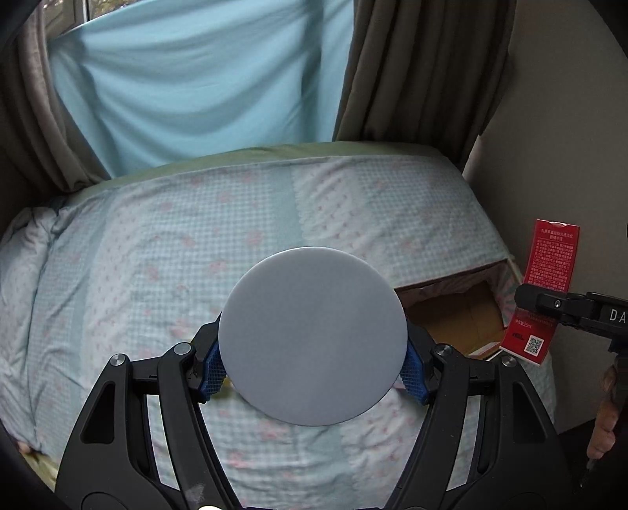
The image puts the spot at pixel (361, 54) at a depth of 55.2 centimeters.
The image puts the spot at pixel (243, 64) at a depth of 66.7 centimeters.
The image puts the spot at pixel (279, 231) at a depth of 55.5 centimeters.
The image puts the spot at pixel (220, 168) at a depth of 66.1 centimeters.
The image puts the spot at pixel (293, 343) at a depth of 7.6 centimeters.
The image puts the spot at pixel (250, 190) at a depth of 62.4 centimeters.
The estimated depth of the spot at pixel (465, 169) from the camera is 87.7 centimeters.
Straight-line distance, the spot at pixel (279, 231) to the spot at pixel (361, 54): 57.6 centimeters.
